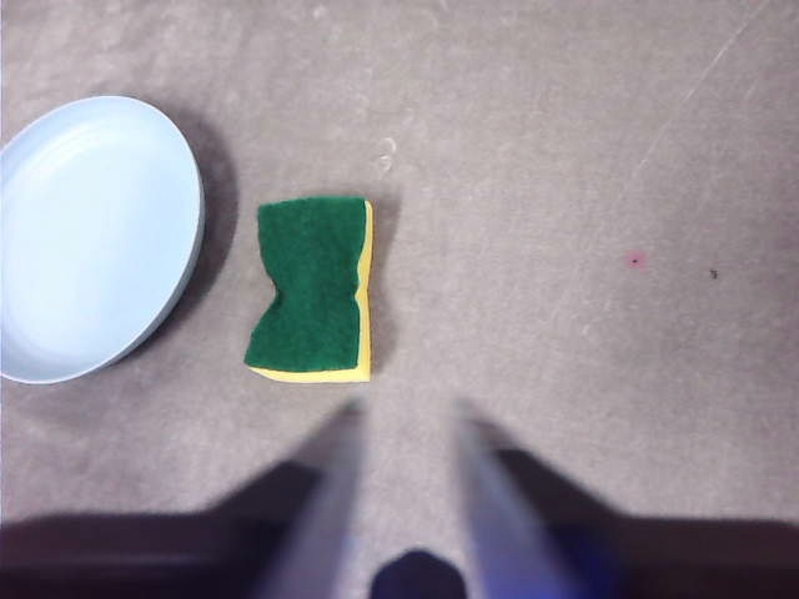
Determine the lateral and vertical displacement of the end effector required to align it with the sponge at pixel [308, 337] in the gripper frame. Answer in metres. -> 0.052 m to the left / 0.054 m down
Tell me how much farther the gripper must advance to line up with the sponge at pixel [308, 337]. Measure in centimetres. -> 15.2 cm
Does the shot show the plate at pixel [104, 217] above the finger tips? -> yes
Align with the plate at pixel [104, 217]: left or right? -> left
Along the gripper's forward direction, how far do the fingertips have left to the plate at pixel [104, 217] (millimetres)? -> 271 mm
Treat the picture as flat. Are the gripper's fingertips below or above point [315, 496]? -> above
